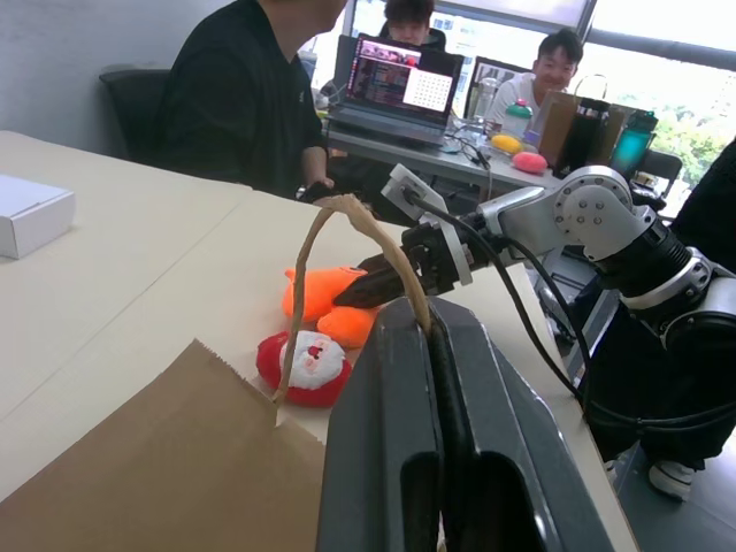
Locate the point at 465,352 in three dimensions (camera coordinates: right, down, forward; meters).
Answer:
(0.015, 0.011, 0.071)

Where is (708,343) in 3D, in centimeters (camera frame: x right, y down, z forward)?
(27.4, 5.1, 35.8)

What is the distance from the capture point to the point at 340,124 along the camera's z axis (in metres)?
1.233

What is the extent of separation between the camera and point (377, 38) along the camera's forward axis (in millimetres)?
1295

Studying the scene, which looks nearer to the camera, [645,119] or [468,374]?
[468,374]

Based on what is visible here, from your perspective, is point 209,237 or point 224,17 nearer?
point 209,237

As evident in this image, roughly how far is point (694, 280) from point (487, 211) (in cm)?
17.6

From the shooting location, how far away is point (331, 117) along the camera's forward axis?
4.028 ft

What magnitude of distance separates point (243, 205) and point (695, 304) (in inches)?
23.68

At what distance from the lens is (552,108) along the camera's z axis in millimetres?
1236

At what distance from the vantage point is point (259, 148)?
0.961 metres

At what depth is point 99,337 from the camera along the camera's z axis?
40.4cm

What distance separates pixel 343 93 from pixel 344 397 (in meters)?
1.466

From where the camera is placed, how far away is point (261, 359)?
0.348 m

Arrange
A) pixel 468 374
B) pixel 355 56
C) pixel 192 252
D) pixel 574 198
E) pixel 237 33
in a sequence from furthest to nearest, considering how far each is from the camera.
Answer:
pixel 355 56, pixel 237 33, pixel 192 252, pixel 574 198, pixel 468 374

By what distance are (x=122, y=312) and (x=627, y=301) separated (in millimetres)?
469

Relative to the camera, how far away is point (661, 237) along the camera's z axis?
14.51 inches

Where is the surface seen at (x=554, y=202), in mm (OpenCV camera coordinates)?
(159, -64, 383)

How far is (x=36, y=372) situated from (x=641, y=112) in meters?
1.305

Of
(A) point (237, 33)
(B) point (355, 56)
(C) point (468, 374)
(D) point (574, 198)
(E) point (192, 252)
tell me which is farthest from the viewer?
(B) point (355, 56)

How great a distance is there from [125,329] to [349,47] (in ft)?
4.133

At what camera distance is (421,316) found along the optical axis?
81mm

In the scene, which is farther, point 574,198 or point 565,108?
point 565,108
